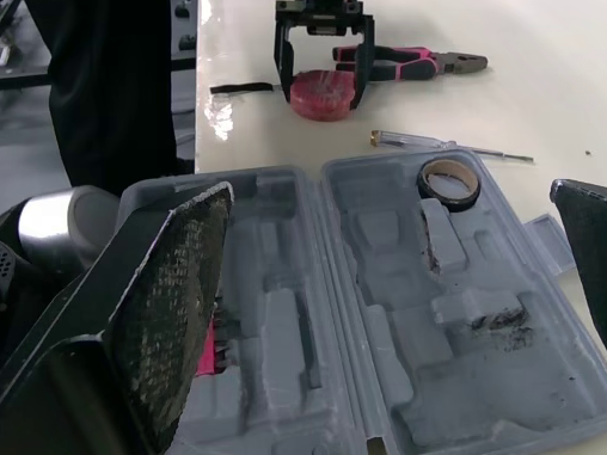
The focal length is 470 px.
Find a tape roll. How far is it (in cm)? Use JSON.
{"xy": [441, 167], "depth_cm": 33.8}
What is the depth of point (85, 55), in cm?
76.9
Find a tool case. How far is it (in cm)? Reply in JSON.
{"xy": [362, 346], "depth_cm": 23.0}
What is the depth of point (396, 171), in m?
0.335
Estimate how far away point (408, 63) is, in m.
0.436
